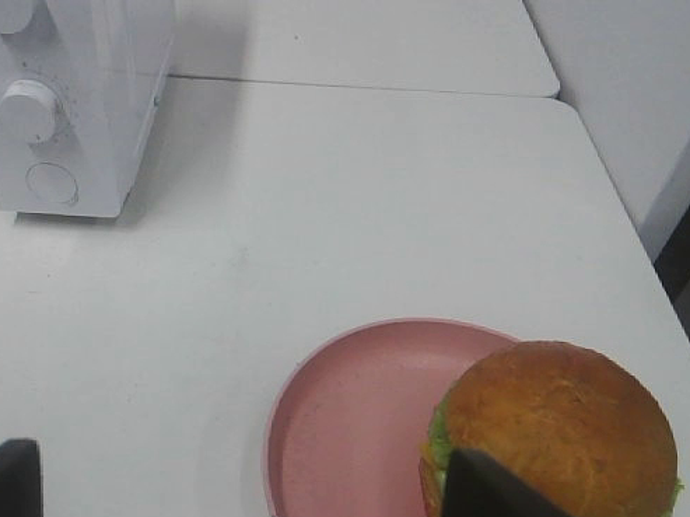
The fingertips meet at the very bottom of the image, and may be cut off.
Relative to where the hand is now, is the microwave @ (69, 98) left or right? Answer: Left.
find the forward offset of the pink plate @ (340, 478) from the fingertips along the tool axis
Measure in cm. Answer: 23.2 centimeters.
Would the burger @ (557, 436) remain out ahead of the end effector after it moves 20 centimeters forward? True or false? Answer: False.
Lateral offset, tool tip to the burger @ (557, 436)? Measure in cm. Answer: 13.7 centimeters to the right.
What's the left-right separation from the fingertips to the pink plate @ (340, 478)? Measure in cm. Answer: 5.5 centimeters to the right.
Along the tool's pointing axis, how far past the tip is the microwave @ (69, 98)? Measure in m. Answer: 0.367 meters.
